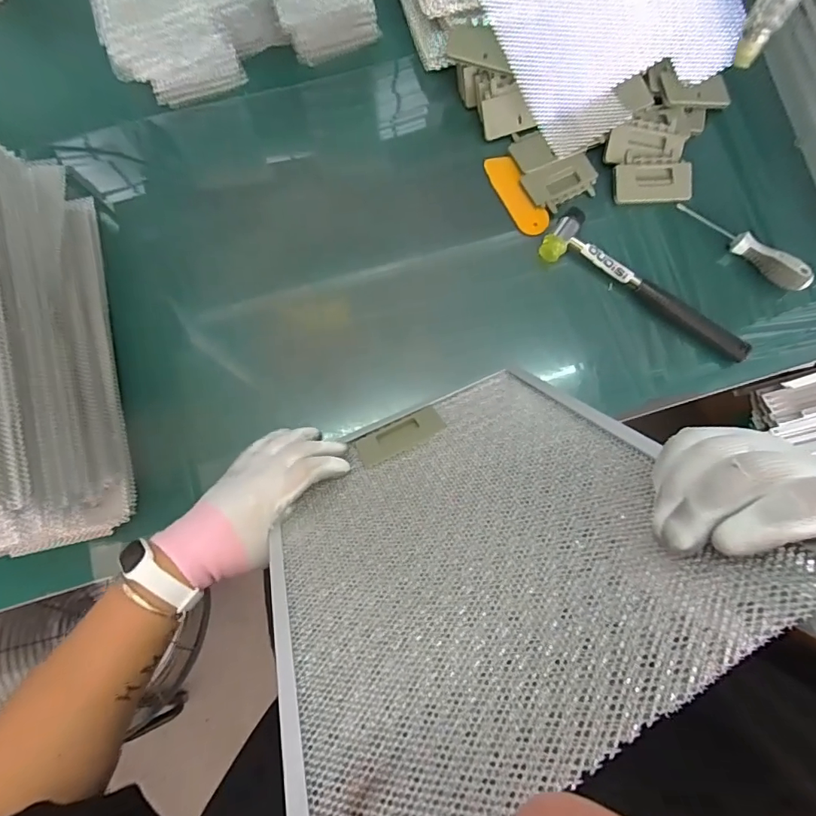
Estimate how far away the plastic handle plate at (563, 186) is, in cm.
52.7
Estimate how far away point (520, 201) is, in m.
0.529
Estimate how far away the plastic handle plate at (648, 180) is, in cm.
52.5
